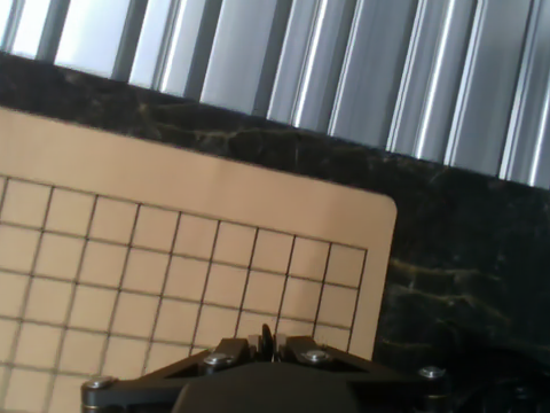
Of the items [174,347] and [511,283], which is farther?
[511,283]

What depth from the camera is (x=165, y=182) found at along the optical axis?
291 millimetres

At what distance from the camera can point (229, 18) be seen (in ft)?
0.992

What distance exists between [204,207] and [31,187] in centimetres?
9.2

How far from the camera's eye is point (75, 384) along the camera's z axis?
28.0cm

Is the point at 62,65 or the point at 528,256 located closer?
the point at 62,65

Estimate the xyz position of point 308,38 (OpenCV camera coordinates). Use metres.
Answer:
(0.020, -0.101, 0.311)

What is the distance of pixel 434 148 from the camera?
1.068 feet

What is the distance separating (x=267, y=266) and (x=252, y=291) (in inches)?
0.66

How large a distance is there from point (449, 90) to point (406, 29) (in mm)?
47

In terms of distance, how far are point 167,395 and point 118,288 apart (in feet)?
0.617

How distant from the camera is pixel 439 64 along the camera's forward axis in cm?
32.8

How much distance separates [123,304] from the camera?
0.285 m

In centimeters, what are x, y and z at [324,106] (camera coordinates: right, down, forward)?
(3.0, -6.1, 31.2)

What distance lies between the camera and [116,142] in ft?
0.939

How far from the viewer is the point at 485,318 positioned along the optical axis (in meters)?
0.328
